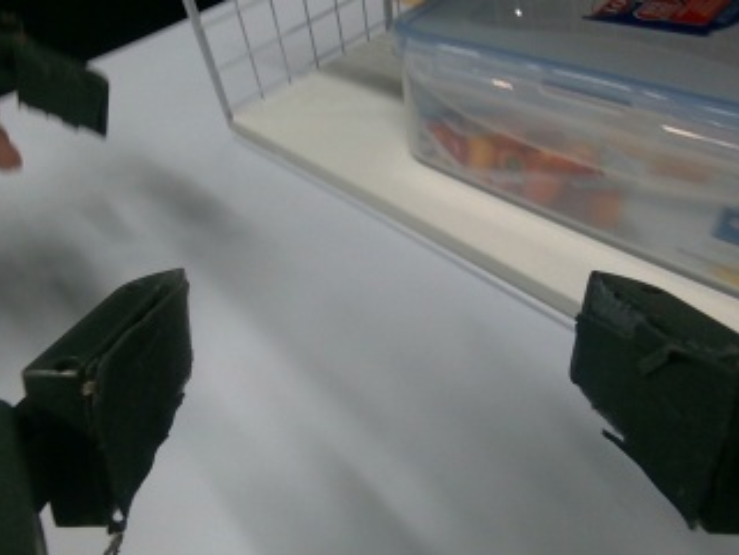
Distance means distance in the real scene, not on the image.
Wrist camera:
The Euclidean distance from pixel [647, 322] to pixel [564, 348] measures 12.2 centimeters.
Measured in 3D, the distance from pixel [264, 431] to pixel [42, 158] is 28.1 centimeters.
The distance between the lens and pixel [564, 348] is 19.5 centimeters.
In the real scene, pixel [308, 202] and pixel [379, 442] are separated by 14.2 centimeters, point to point.
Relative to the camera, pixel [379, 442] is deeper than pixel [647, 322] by 9.7 centimeters.
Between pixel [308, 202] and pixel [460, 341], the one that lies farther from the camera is pixel [308, 202].
